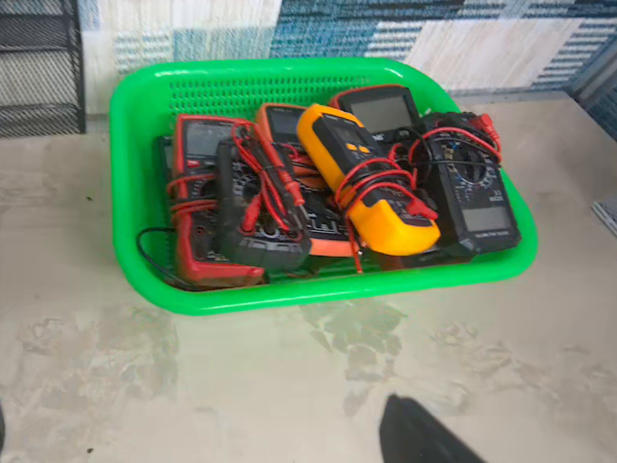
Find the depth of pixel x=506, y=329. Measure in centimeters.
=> 47.8 centimeters.
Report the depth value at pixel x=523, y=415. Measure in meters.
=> I'd say 0.436 meters.
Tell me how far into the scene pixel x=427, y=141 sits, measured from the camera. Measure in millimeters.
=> Roughly 382 millimeters.
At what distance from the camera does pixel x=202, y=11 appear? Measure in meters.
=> 0.405 meters.
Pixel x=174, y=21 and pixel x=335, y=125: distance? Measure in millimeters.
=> Approximately 213 millimeters.
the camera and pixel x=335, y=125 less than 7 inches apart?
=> nope
